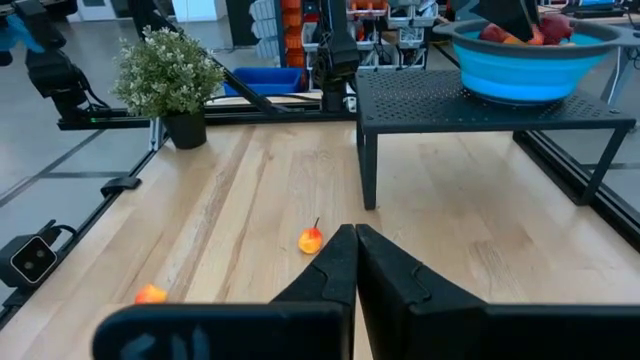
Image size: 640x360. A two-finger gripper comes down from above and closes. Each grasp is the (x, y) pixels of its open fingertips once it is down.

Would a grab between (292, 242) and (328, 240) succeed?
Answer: Yes

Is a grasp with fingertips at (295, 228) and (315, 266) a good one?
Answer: Yes

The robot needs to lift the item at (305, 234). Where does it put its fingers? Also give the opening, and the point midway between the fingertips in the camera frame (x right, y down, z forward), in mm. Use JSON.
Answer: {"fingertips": [[287, 244], [334, 244]], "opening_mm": 61, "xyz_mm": [-13, 81, 412]}

